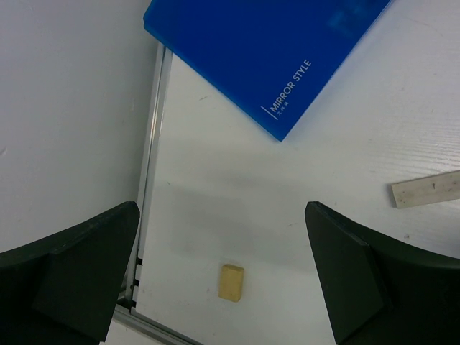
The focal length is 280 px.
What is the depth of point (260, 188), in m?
0.280
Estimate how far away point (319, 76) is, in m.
0.238
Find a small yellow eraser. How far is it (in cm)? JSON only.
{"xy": [232, 274], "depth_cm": 28.1}
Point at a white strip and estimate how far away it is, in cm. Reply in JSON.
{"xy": [438, 188], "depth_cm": 21.0}
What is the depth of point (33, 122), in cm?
30.4
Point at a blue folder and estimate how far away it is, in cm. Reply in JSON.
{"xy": [270, 53], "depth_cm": 26.1}
